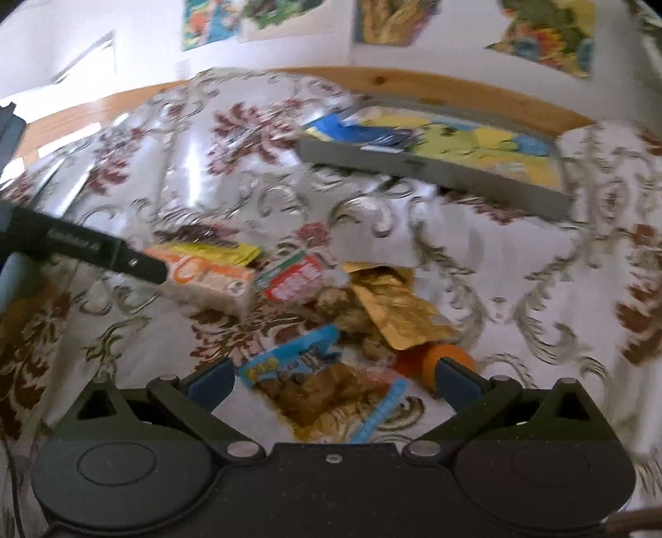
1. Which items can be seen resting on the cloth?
Several snack packets, a gold wrapper, an orange round object and a shallow grey box are resting on the cloth.
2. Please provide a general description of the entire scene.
A gripper is positioned before a patterned cloth on which several snack packets and an orange round object are gathered. A shallow grey box with colourful contents rests further back, and another dark mechanical device is visible at the left. Colourful pictures hang on the pale wall behind.
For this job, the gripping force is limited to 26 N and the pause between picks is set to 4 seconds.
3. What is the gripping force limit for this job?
26 N.
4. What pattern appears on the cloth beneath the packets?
The cloth bears a pattern of scrolls and dark red floral or leaf motifs.
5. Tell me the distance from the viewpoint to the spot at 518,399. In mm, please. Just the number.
73
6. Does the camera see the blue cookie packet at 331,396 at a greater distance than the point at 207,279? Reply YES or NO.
NO
